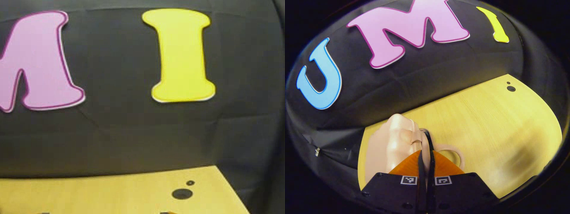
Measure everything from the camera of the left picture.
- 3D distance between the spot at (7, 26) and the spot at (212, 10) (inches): 19.6
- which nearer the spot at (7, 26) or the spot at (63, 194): spot at (7, 26)
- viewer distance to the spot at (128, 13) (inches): 17.2
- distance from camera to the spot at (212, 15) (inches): 18.6
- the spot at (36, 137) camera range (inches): 19.9
